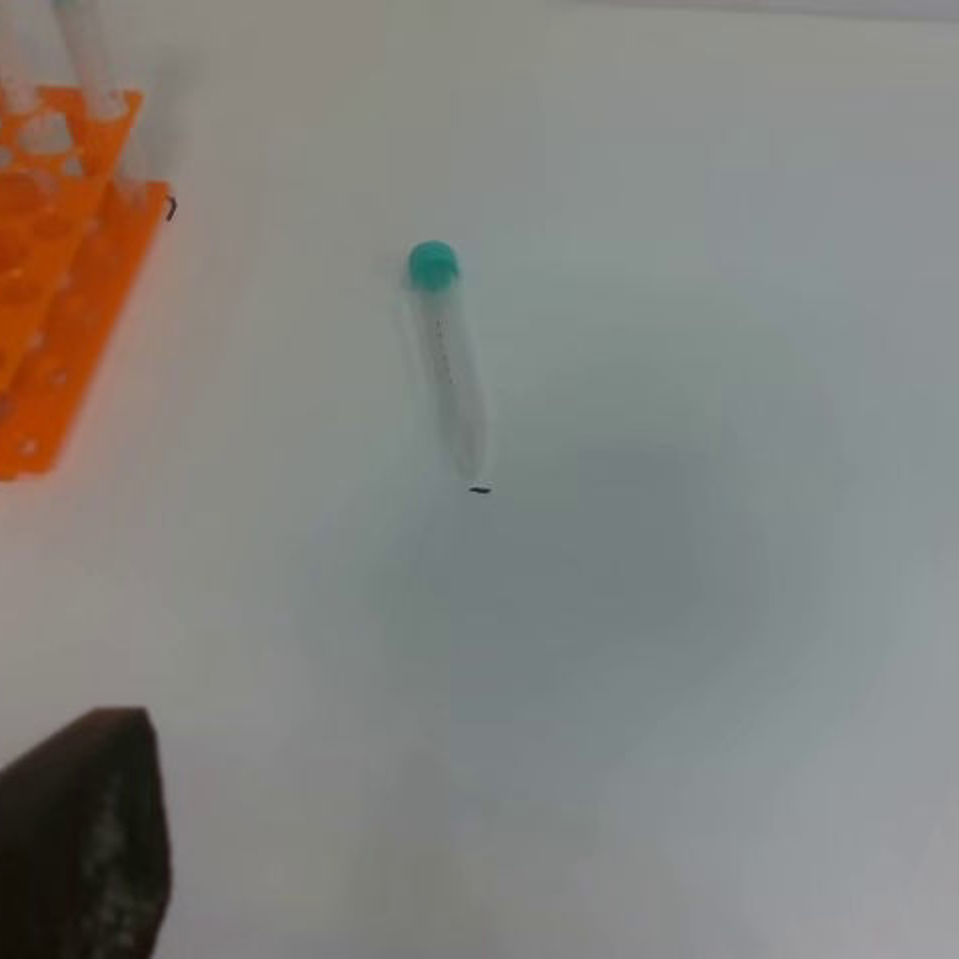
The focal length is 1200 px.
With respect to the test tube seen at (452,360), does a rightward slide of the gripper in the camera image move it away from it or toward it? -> Away from it.
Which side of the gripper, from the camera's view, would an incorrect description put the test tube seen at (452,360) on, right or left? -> Right.
